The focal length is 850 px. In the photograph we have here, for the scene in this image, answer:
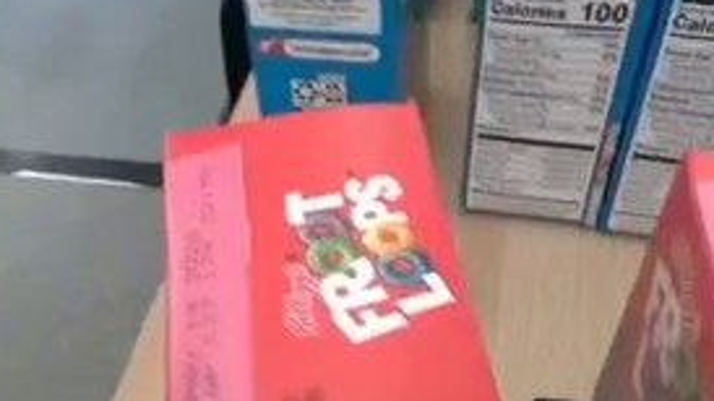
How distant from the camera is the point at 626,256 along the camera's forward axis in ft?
0.915

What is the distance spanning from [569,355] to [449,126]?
0.106 metres

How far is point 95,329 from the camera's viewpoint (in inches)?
56.74

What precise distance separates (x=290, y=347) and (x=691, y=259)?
5.8 centimetres

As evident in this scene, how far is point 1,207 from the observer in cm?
166.1

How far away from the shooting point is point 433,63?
0.351 m

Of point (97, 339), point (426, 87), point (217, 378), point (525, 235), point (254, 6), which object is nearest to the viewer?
point (217, 378)

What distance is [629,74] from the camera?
0.243 metres

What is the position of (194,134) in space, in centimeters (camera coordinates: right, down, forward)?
(-2.7, -1.1, 14.1)

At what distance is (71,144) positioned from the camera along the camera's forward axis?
178.6cm

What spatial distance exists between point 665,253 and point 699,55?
11.2cm

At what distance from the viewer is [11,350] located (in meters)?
1.411

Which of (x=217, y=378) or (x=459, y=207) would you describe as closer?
(x=217, y=378)

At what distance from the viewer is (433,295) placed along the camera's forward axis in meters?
0.116

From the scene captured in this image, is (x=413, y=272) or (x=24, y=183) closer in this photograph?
(x=413, y=272)

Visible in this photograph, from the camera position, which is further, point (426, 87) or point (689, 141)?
point (426, 87)

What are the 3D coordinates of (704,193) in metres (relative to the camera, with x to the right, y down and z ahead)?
(0.048, 0.000, 0.127)

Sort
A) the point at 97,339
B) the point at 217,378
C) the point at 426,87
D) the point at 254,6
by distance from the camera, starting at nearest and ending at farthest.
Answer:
the point at 217,378 < the point at 254,6 < the point at 426,87 < the point at 97,339

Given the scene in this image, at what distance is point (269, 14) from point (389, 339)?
5.98 inches

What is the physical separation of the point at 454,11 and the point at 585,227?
127 mm

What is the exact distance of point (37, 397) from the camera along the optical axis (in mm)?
1346

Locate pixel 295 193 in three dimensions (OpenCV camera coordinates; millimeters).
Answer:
(-10, -1, 129)

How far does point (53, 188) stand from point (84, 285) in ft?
0.928
